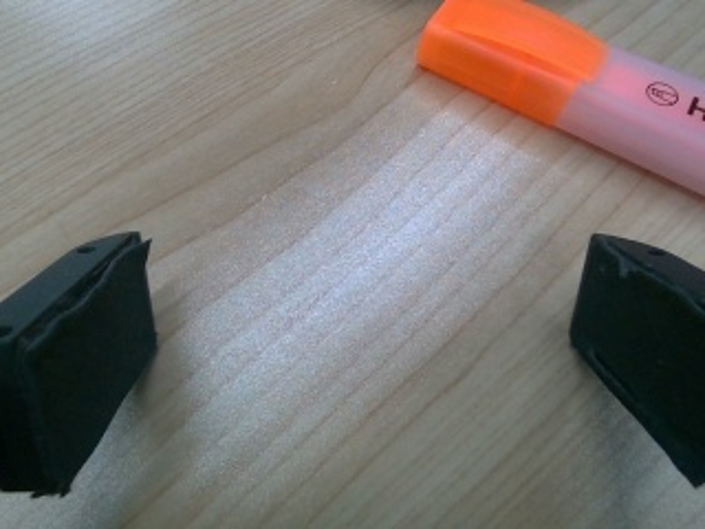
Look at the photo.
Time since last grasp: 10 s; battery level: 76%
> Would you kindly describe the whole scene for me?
A light wood-grain surface fills the view, with a soft patch of reflected light in the middle. A marker lies at the upper right, partly out of frame, and two dark gripper fingers reach in from the left and right edges.
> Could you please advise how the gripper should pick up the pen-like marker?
Grip it gently across its narrow body, with one jaw on each of its long sides.
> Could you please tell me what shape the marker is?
It is long and flattened, with a blocky cap at one end.
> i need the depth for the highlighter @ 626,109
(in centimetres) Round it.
11
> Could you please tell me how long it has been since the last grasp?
10 seconds
